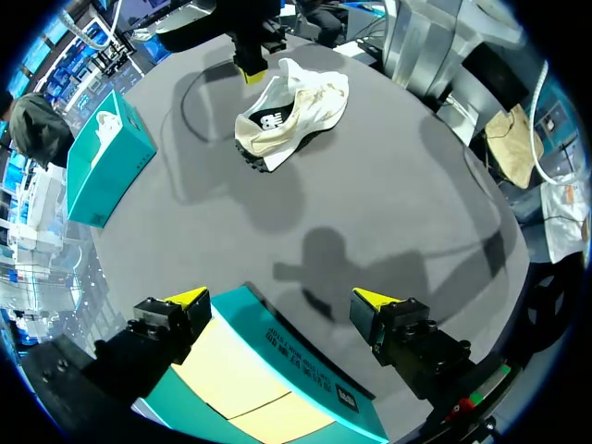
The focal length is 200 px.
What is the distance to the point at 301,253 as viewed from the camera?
0.327m

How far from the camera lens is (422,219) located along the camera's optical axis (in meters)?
0.315

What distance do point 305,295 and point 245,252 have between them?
0.128 metres

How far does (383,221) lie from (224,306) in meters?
0.290

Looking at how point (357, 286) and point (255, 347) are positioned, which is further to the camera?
point (357, 286)

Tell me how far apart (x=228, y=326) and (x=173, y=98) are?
0.647m

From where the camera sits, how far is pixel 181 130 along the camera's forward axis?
411 millimetres

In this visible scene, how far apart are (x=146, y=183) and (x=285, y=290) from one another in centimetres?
42.0

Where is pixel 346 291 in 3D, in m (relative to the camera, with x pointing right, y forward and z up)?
(0.096, 0.308, -0.119)

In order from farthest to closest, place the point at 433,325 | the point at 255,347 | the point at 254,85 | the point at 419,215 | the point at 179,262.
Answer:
1. the point at 254,85
2. the point at 179,262
3. the point at 419,215
4. the point at 255,347
5. the point at 433,325

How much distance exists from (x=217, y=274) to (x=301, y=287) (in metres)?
0.152

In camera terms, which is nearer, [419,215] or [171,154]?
[419,215]

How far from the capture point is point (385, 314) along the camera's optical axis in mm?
72

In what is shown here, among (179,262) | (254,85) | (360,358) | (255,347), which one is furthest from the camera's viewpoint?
(254,85)

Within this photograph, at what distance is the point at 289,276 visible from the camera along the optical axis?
32.2cm

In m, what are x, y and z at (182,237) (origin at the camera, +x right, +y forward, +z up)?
(-0.217, 0.354, -0.032)

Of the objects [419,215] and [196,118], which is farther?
[196,118]

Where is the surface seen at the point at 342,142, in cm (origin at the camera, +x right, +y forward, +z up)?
(10.5, 36.0, 15.7)

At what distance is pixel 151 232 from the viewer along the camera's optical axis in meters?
0.364

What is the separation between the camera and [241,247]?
33.9 centimetres

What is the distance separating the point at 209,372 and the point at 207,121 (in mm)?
567

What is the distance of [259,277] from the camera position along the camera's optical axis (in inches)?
12.82

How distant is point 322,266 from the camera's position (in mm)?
320
